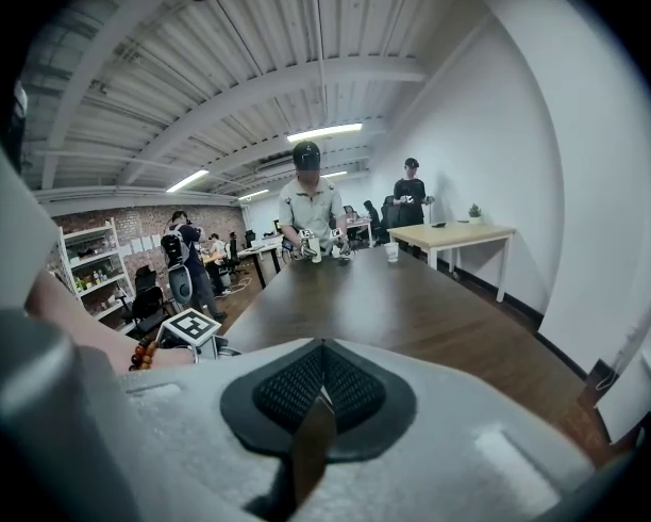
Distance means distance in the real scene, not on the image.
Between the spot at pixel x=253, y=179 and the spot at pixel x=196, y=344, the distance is 18 feet.
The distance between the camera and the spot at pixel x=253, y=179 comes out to 15 feet.
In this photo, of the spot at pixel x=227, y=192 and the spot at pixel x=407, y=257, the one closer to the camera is the spot at pixel x=407, y=257.
